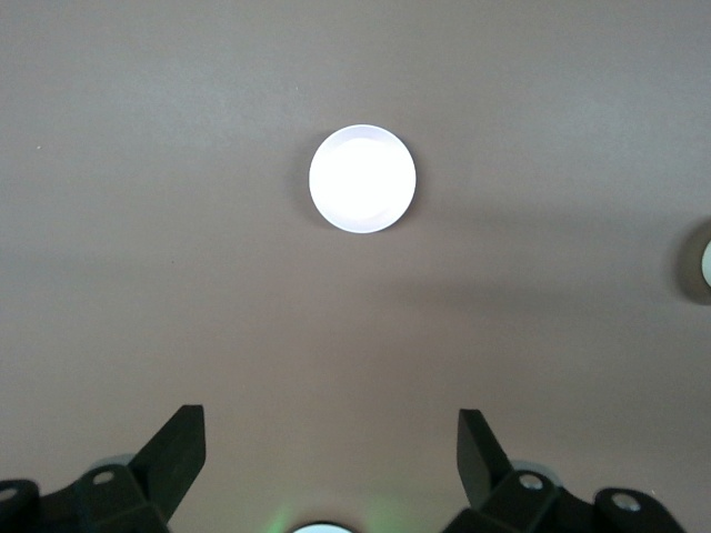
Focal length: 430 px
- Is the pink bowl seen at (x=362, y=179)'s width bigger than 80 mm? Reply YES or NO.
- YES
